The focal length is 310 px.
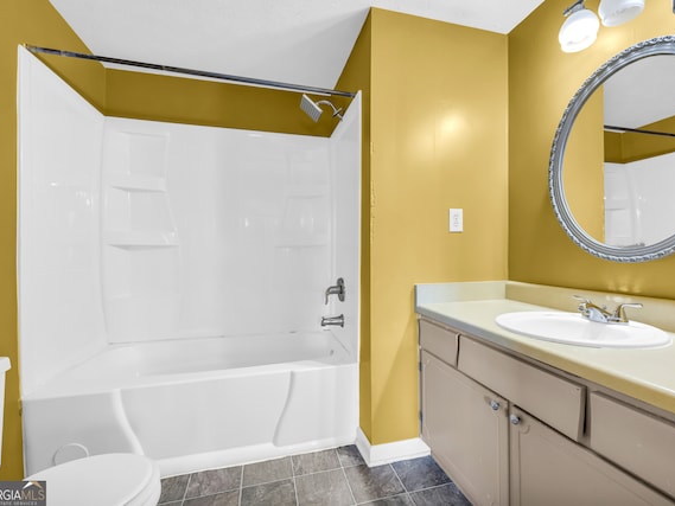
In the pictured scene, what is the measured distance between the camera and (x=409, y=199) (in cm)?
162

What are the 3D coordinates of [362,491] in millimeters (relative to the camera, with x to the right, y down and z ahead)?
(118, 1092, 1412)

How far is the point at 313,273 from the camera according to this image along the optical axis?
2534mm

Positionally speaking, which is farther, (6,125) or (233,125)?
(233,125)

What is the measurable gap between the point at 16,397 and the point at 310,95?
2.42 metres

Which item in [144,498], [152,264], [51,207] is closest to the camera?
[144,498]

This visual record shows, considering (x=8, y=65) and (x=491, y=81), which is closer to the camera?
(x=8, y=65)

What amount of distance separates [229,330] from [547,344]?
2109 mm

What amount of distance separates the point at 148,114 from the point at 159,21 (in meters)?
0.72

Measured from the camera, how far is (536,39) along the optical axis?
5.17ft

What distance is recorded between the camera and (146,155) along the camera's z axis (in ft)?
7.41

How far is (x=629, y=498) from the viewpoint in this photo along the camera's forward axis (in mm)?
657

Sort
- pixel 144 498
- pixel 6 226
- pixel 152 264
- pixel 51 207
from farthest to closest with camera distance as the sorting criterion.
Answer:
pixel 152 264 > pixel 51 207 > pixel 6 226 > pixel 144 498

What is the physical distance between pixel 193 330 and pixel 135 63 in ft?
5.55

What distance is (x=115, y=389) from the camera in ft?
4.81

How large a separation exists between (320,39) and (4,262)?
75.7 inches

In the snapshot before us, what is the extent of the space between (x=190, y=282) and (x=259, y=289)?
0.49m

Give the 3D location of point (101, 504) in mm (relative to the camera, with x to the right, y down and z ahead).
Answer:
(-665, 712, 905)

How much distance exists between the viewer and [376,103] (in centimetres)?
158

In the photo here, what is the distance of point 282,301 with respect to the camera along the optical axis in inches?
97.8

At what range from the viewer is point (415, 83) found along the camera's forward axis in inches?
64.3

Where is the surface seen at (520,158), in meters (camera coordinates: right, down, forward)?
(1.02, -0.53, 1.68)

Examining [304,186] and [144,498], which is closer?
[144,498]
